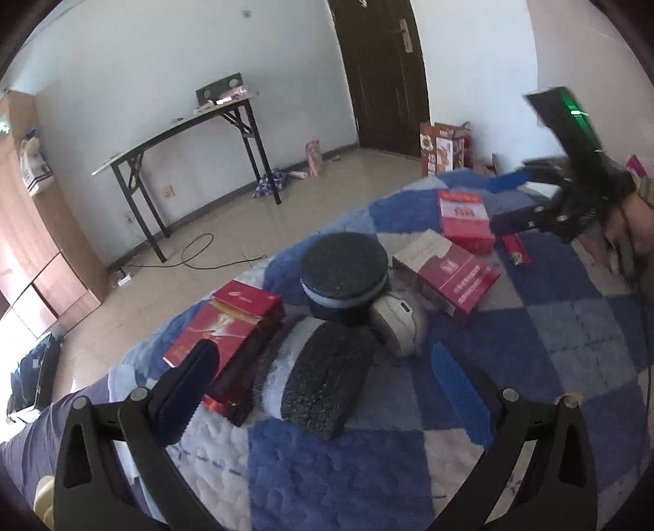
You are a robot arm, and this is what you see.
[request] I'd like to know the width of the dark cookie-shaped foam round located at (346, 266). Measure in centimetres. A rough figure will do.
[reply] 6 centimetres
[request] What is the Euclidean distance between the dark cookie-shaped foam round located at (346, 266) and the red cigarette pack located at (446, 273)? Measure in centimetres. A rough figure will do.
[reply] 9 centimetres
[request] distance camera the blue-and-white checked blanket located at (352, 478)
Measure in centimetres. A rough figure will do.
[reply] 12 centimetres
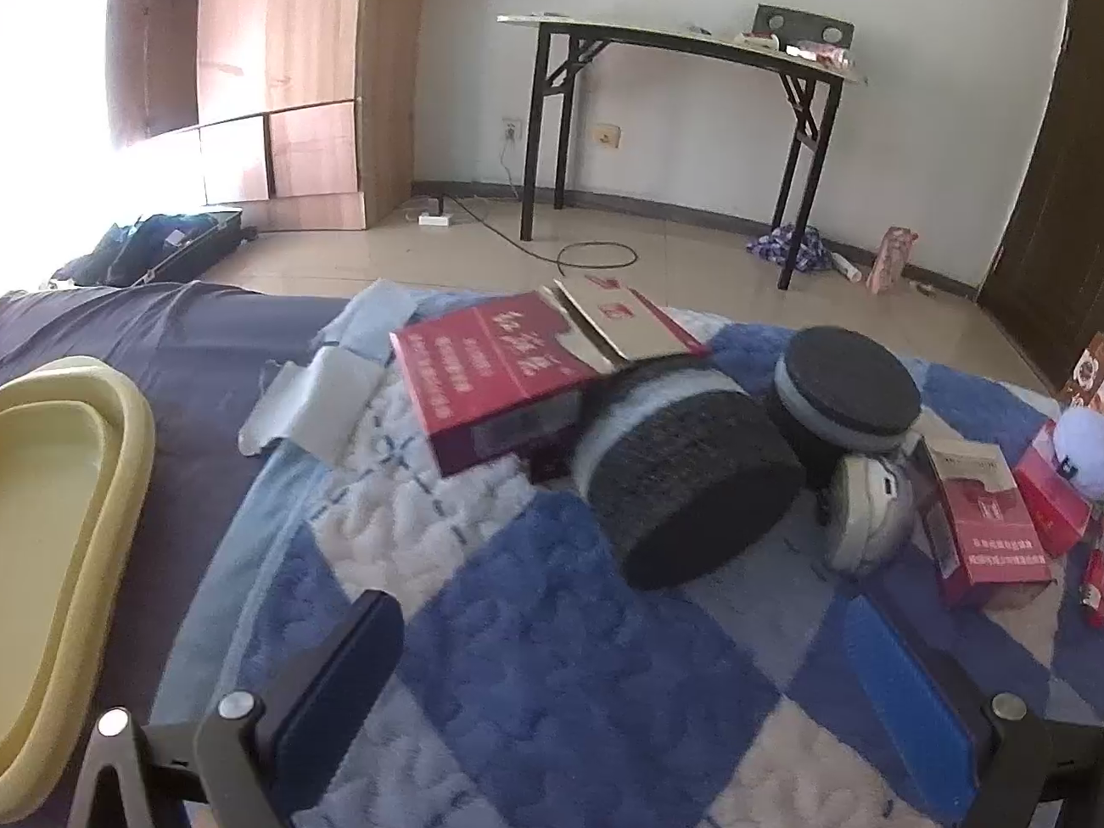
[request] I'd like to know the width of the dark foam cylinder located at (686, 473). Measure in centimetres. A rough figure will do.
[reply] 6 centimetres
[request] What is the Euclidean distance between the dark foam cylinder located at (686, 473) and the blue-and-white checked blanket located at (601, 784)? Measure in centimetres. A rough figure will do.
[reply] 10 centimetres
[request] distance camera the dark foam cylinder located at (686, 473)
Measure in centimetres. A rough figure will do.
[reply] 14 centimetres
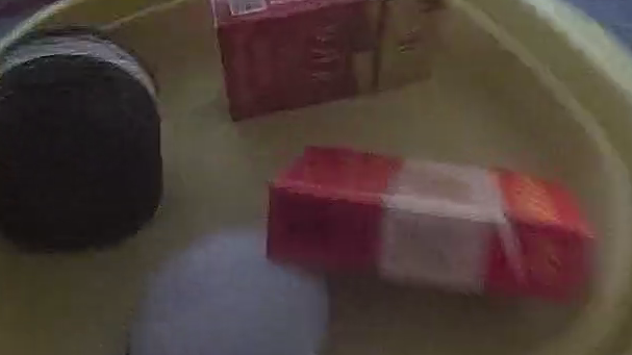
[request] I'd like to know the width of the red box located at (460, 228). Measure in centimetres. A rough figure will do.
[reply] 4 centimetres
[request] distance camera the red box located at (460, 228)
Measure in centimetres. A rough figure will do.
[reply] 21 centimetres
